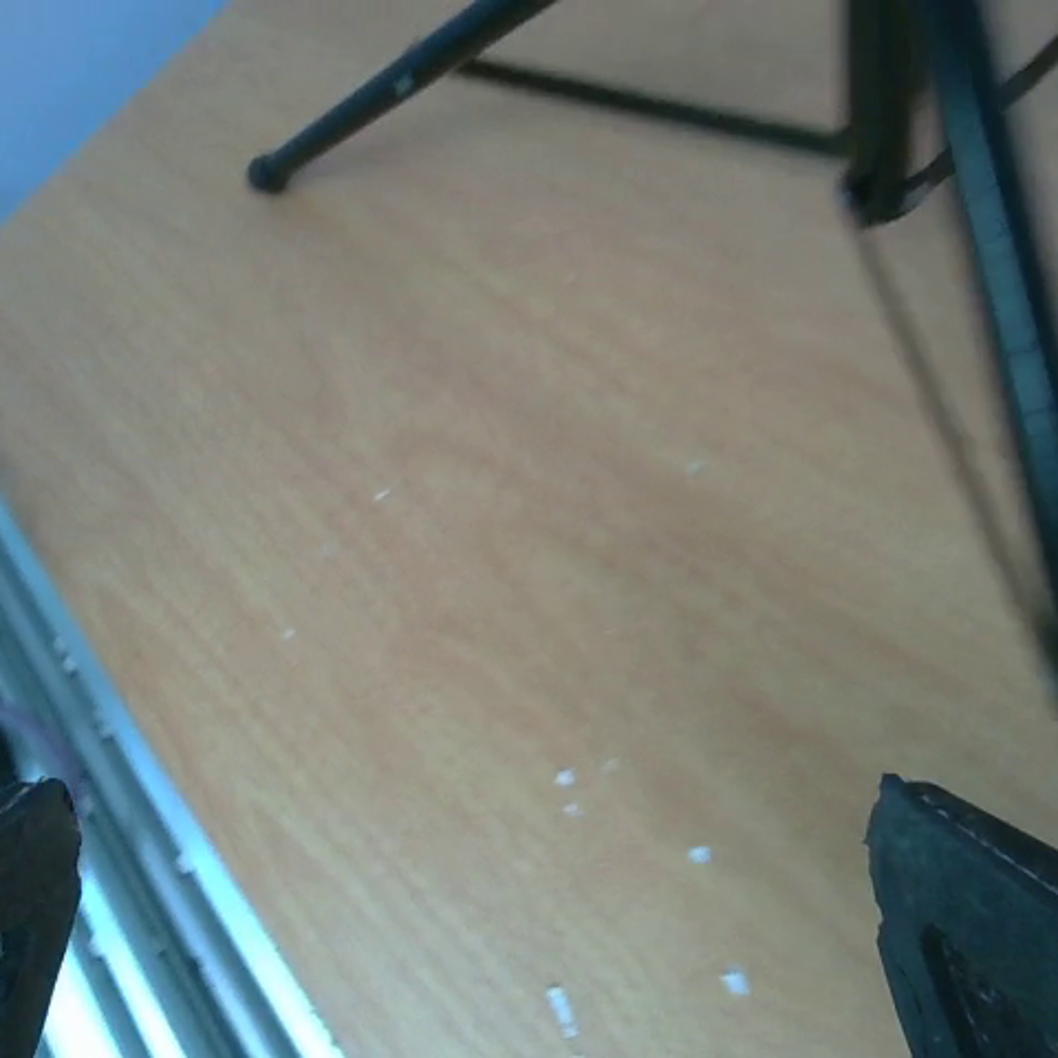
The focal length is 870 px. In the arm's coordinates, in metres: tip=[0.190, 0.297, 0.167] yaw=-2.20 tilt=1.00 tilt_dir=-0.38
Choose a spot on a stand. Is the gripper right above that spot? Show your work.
Stand: at (944, 45)
Going straight down, the gripper lands at: (693, 926)
Error right in the image ≈ 0.081 m
Error up in the image ≈ 0.130 m
Image right, in the arm's axes = (cos(yaw), sin(yaw)) = (cos(-2.20), sin(-2.20)) = (-0.589, -0.808)
Image up, in the arm's axes = (-sin(yaw), cos(yaw)) = (0.808, -0.589)
Move = error right × image right + error up × image up = 0.081 × (-0.589, -0.808) + 0.130 × (0.808, -0.589) = (0.057, -0.142) m
Target = tip + move = (0.190, 0.297) + (0.057, -0.142) = (0.247, 0.155) m
Length of the move = √(0.057² + (-0.142)²) = 0.153 m
Lined up (within 0.02 m)? 0.153 ≥ 0.02, so no
